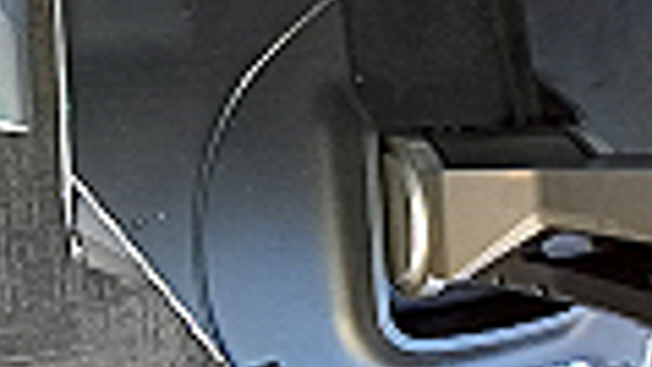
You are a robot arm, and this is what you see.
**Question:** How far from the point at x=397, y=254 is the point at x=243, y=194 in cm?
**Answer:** 13.0 centimeters

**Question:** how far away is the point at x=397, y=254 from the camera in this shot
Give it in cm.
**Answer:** 37.5 centimeters

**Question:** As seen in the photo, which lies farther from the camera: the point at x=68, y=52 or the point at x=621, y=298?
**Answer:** the point at x=68, y=52

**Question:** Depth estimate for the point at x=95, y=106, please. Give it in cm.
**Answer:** 37.3 centimeters

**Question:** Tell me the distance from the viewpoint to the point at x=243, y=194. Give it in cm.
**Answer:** 39.4 centimeters

